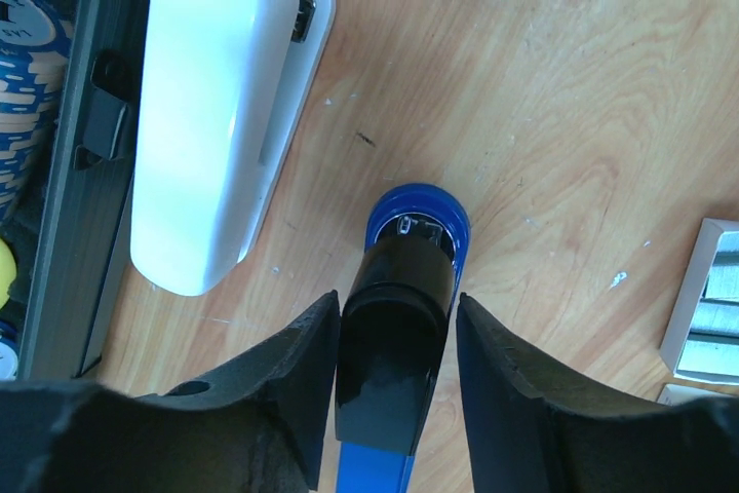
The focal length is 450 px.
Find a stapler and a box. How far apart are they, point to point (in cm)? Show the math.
Stapler: at (232, 55), depth ~ 10.1 cm
Box: at (728, 238), depth ~ 13.8 cm
Difference in the image plane ~ 14.7 cm
Depth difference = 13.8 - 10.1 = 3.7 cm
Straight-line distance = sqrt(difference in the image plane**2 + depth difference**2) = sqrt(14.7**2 + 3.7**2) = 15.2 cm
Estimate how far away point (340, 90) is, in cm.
14.6
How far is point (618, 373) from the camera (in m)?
0.174
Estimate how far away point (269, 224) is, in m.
0.168
